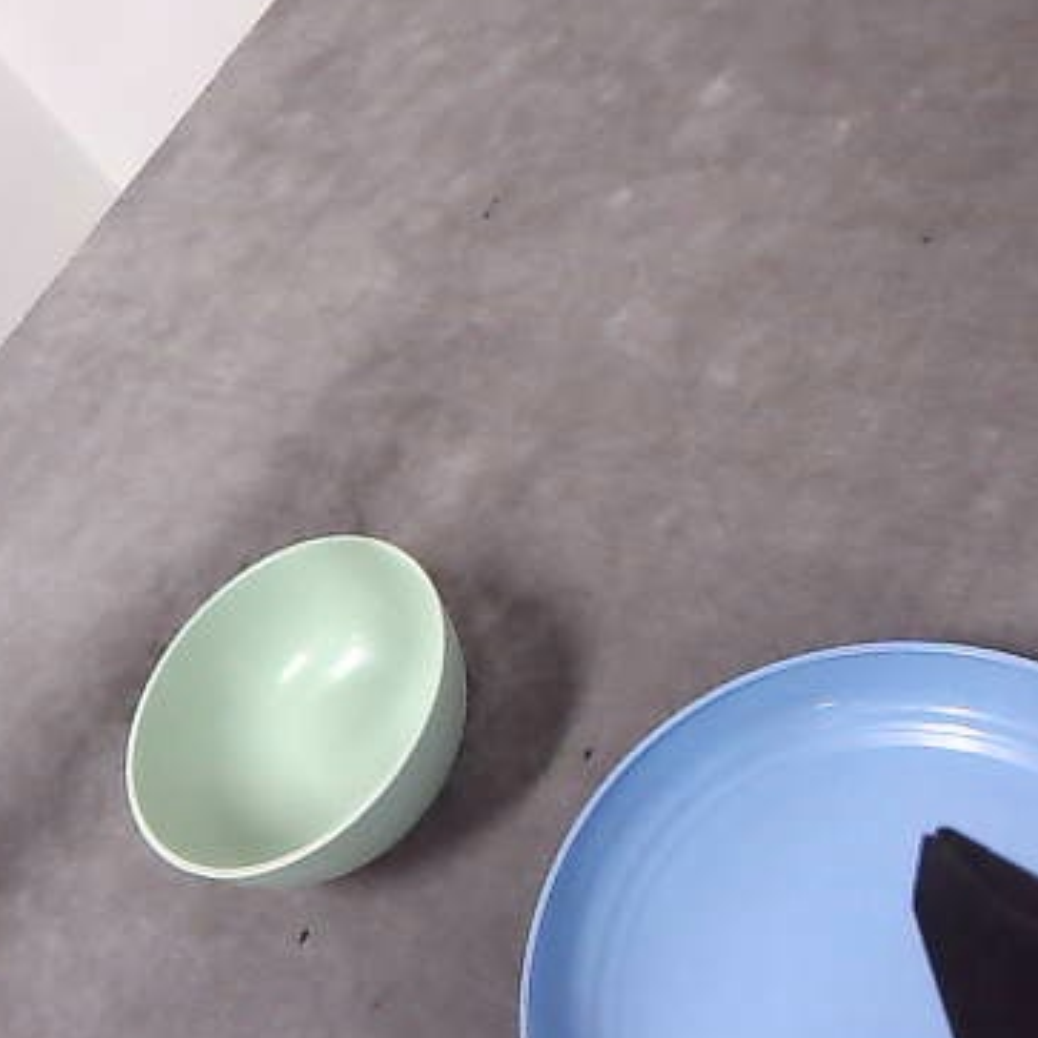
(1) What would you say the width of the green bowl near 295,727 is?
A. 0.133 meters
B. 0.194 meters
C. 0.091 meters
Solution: A. 0.133 meters
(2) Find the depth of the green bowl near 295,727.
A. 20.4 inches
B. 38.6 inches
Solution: A. 20.4 inches
